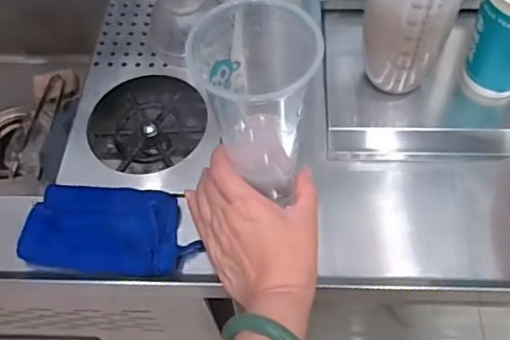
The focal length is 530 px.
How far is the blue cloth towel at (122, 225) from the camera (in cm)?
44.2
